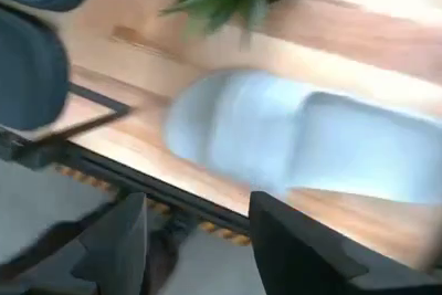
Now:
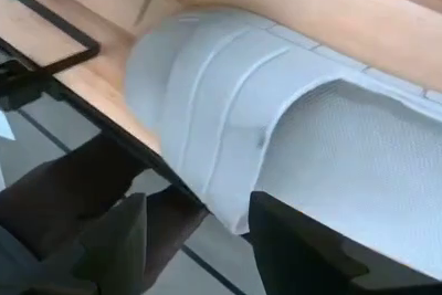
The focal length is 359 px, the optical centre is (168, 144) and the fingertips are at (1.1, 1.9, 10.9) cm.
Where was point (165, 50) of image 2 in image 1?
[204, 95]
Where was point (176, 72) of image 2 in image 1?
[219, 105]
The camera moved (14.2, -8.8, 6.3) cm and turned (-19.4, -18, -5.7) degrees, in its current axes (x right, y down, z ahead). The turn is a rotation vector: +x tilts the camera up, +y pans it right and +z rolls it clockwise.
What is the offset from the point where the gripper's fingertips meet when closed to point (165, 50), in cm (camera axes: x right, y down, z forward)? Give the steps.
In image 1: (204, 95)
Lens distortion: small
With the camera's turn undone = (204, 95) rotated by (19.4, 18, 5.7) degrees = (352, -42)
Shift in x = 352 - 165 = 187 px
Pixels from centre = 352 - 168 = 184 px
Depth = (focal length * move right - pixels from centre * move ahead) / shift = (359 * 14.2 - 184 * 6.3) / 187 = (5097.8 - 1159.2) / 187 = 3938.6 / 187 = 21.1 cm
Right of the camera = (x - centre x) * depth / focal length = (165 - 168) * 21.1 / 359 = -0.2 cm
Down from the camera = (y - centre y) * depth / focal length = (50 - 144) * 21.1 / 359 = -5.5 cm
Offset = (right, down, depth) - fingertips = (-0.2, -5.5, 21.1) - (1.1, 1.9, 10.9) = (-1.3, -7.4, 10.2) cm
Would the fingertips close on that exact spot? no
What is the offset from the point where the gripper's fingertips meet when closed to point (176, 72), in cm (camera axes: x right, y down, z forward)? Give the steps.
In image 1: (219, 105)
Lens distortion: small
With the camera's turn undone = (219, 105) rotated by (19.4, 18, 5.7) degrees = (369, -28)
Shift in x = 369 - 176 = 193 px
Pixels from centre = 369 - 168 = 201 px
Depth = (focal length * move right - pixels from centre * move ahead) / shift = (359 * 14.2 - 201 * 6.3) / 193 = (5097.8 - 1266.3) / 193 = 3831.5 / 193 = 19.9 cm
Right of the camera = (x - centre x) * depth / focal length = (176 - 168) * 19.9 / 359 = 0.4 cm
Down from the camera = (y - centre y) * depth / focal length = (72 - 144) * 19.9 / 359 = -4.0 cm
Offset = (right, down, depth) - fingertips = (0.4, -4.0, 19.9) - (1.1, 1.9, 10.9) = (-0.7, -5.9, 9.0) cm
Would the fingertips close on that exact spot? no
